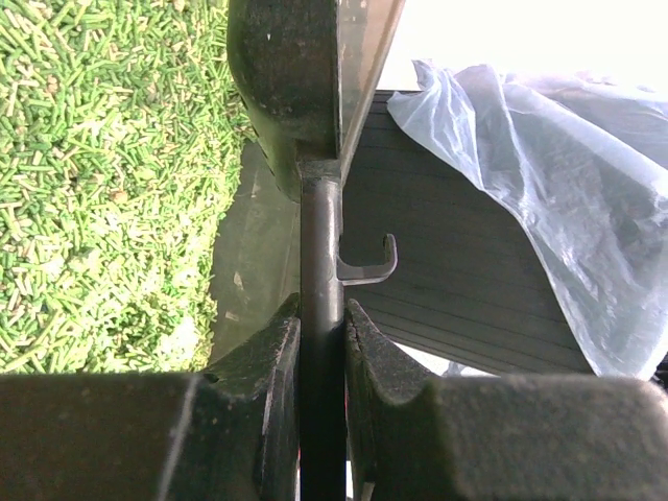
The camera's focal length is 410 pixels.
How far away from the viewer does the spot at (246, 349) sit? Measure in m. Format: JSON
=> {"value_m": 0.095}
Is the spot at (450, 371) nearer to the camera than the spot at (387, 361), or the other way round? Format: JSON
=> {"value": "spot at (387, 361)"}
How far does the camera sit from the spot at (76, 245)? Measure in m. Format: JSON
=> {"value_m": 0.160}
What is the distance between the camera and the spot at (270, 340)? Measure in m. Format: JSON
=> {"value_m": 0.100}
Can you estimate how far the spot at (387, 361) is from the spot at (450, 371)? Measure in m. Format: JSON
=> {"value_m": 0.293}
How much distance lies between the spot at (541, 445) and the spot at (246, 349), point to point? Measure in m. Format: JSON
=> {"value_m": 0.074}
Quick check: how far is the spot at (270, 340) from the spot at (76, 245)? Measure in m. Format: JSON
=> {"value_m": 0.107}
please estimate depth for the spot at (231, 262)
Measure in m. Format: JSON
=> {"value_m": 0.252}
